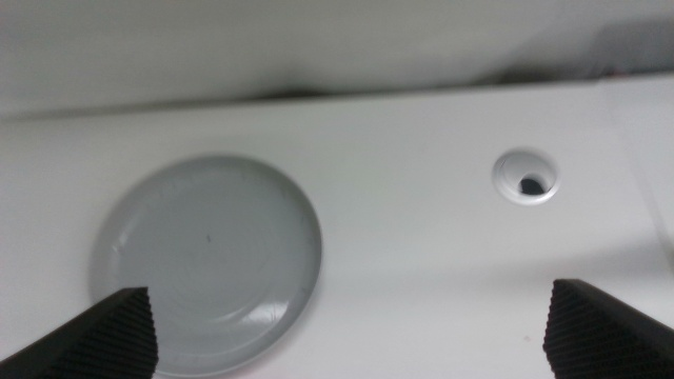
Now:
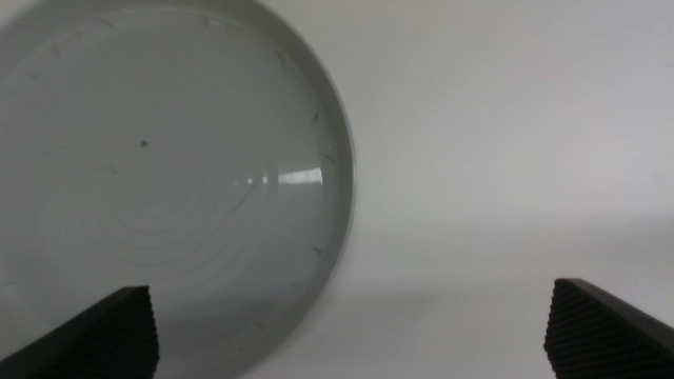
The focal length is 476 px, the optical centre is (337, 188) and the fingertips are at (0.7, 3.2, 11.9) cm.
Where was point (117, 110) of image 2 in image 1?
[193, 222]
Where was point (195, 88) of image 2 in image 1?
[236, 210]
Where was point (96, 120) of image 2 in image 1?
[181, 228]
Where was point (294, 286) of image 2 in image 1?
[290, 311]
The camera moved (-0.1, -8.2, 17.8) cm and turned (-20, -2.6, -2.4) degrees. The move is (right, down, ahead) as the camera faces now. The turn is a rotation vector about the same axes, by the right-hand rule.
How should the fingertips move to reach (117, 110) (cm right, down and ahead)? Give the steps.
Same point in image 1: (193, 222)
Lens distortion: small
Without the rotation = (193, 222) rotated by (20, 2.6, 2.4) degrees = (214, 47)
Shift in x = 214 − 117 = 97 px
Pixels from centre = 214 − 337 = -123 px
Depth = (focal length × move right − pixels from centre × move ahead) ÷ shift = (476 × (-0.1) − (-123) × 17.8) ÷ 97 = (-47.6 − (-2189.4)) ÷ 97 = 2141.8 ÷ 97 = 22.1 cm
Right of the camera = (x − centre x) × depth ÷ focal length = (117 − 337) × 22.1 ÷ 476 = -10.2 cm
Down from the camera = (y − centre y) × depth ÷ focal length = (110 − 188) × 22.1 ÷ 476 = -3.6 cm
From the fingertips = (right, down, depth) − fingertips = (-10.2, -3.6, 22.1) − (0.7, 3.2, 11.9) = (-10.9, -6.8, 10.2) cm
Would the fingertips close on that exact spot? no
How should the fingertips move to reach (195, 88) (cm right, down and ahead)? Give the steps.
Same point in image 1: (236, 210)
Lens distortion: small
Without the rotation = (236, 210) rotated by (20, 2.6, 2.4) degrees = (257, 36)
Shift in x = 257 − 195 = 62 px
Pixels from centre = 257 − 337 = -80 px
Depth = (focal length × move right − pixels from centre × move ahead) ÷ shift = (476 × (-0.1) − (-80) × 17.8) ÷ 62 = (-47.6 − (-1424)) ÷ 62 = 1376.4 ÷ 62 = 22.2 cm
Right of the camera = (x − centre x) × depth ÷ focal length = (195 − 337) × 22.2 ÷ 476 = -6.6 cm
Down from the camera = (y − centre y) × depth ÷ focal length = (88 − 188) × 22.2 ÷ 476 = -4.7 cm
From the fingertips = (right, down, depth) − fingertips = (-6.6, -4.7, 22.2) − (0.7, 3.2, 11.9) = (-7.3, -7.9, 10.3) cm
Would the fingertips close on that exact spot? no
